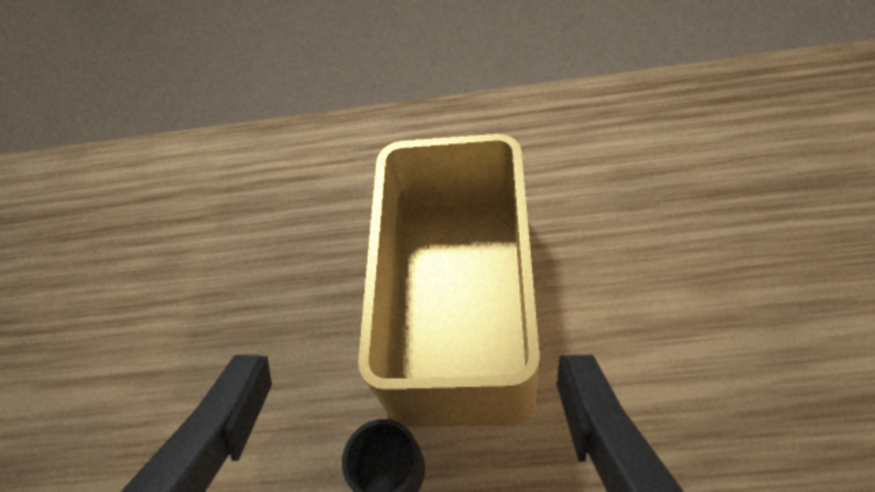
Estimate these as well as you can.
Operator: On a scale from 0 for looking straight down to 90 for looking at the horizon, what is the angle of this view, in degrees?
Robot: 33 deg.
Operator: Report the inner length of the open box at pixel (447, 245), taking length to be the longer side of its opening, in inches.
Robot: 5.2 inches.
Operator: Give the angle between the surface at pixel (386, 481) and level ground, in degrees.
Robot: 0 deg.
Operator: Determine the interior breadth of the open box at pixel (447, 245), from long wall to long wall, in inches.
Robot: 2.8 inches.
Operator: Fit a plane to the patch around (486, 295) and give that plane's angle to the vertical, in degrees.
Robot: 90 deg.
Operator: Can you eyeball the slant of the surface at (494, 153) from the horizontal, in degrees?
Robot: 90 deg.
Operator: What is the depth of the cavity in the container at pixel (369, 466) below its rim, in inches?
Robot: 0.9 inches.
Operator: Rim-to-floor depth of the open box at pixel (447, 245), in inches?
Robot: 2.3 inches.
